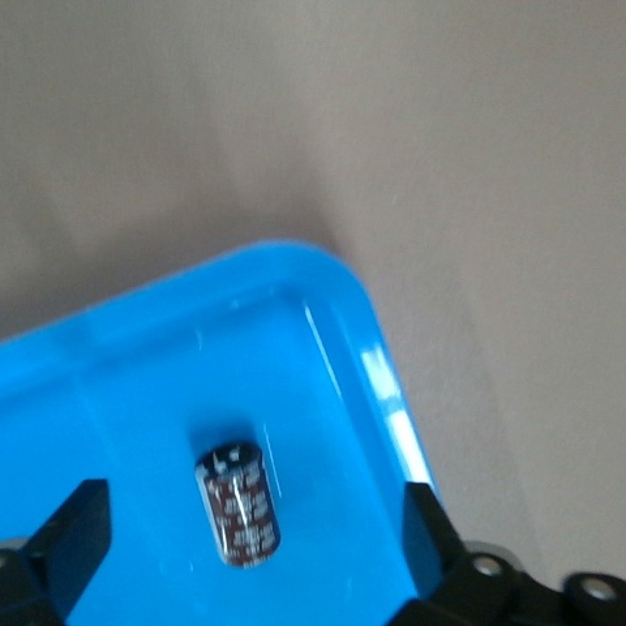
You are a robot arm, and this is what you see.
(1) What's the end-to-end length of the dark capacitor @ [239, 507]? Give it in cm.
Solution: Along its longest axis, the dark capacitor @ [239, 507] measures 5.3 centimetres.
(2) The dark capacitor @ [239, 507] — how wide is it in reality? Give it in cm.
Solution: The real width of the dark capacitor @ [239, 507] is roughly 2.7 centimetres.
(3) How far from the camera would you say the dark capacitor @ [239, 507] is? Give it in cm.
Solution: The estimated depth of the dark capacitor @ [239, 507] from the camera is 20.8 centimetres.
